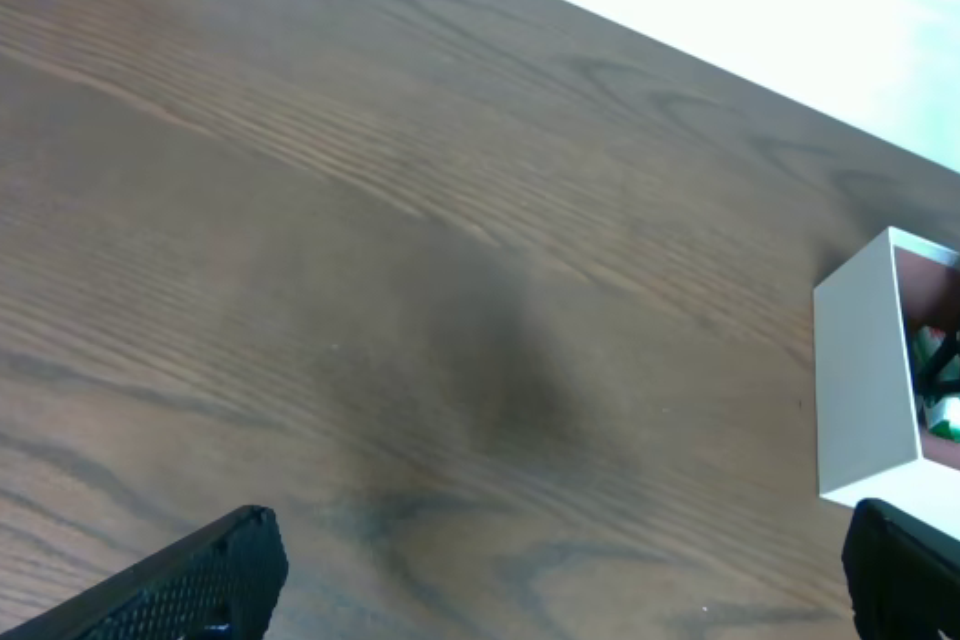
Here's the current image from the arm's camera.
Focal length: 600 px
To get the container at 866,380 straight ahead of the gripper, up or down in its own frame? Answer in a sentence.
Shift down.
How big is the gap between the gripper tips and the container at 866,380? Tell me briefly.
15.1 inches away.
